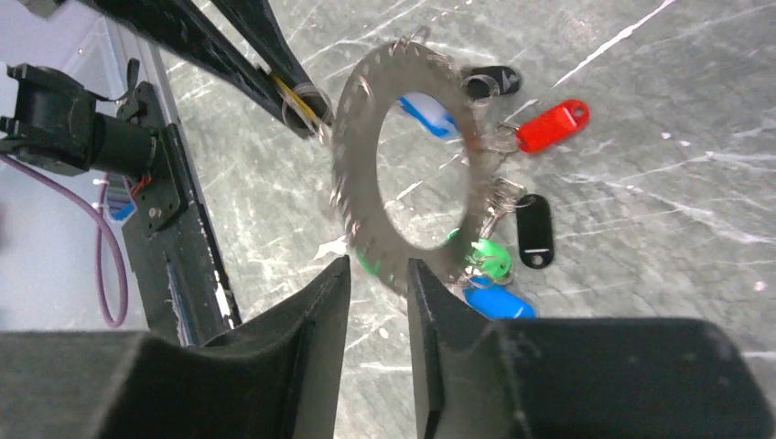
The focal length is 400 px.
[request] A scan reads the image's pixels row by row starting from the top. Which does it reach first, the blue key seen at (497, 304) or the red key seen at (561, 121)?
A. the blue key
B. the red key
[reply] B. the red key
[request] If a loop walks image rows from top to bottom, which of the red key seen at (561, 121) or the blue key seen at (497, 304) does it hit first?
A. the blue key
B. the red key
[reply] B. the red key
